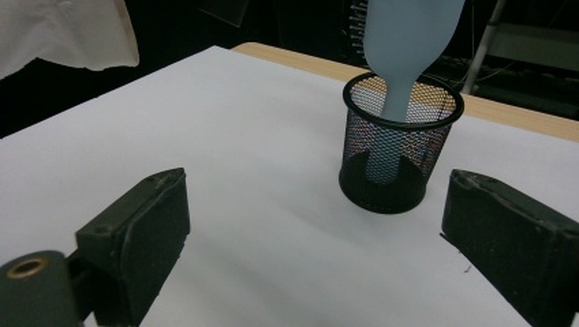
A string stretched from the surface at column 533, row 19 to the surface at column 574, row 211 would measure 175.8cm.
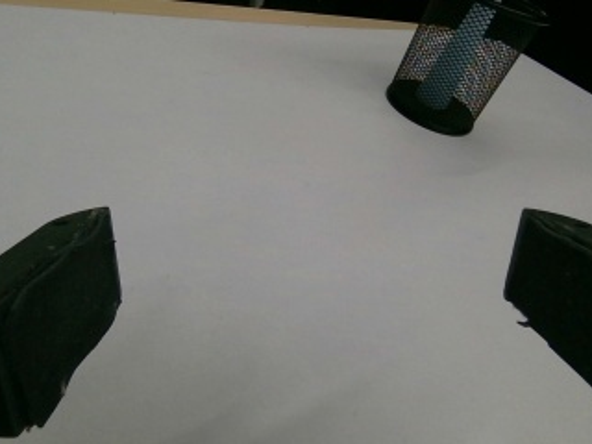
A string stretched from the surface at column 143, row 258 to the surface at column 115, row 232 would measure 1.9cm.
